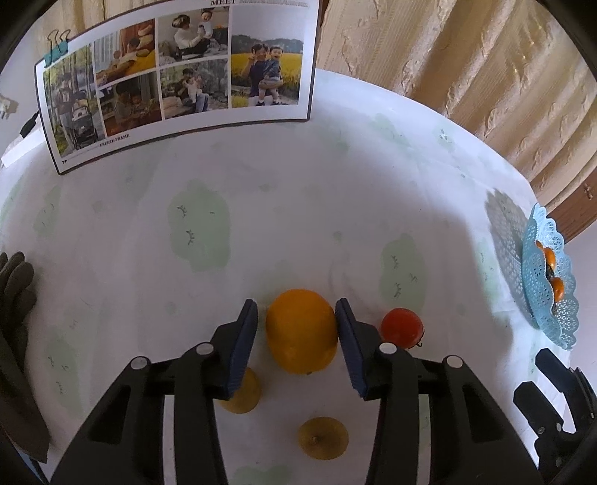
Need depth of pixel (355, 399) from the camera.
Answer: 115 millimeters
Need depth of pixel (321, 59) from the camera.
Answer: 396 millimeters
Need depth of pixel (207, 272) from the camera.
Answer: 135 millimeters
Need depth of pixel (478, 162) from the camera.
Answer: 277 millimeters
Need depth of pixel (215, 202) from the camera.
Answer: 158 millimeters
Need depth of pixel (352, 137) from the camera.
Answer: 219 millimeters
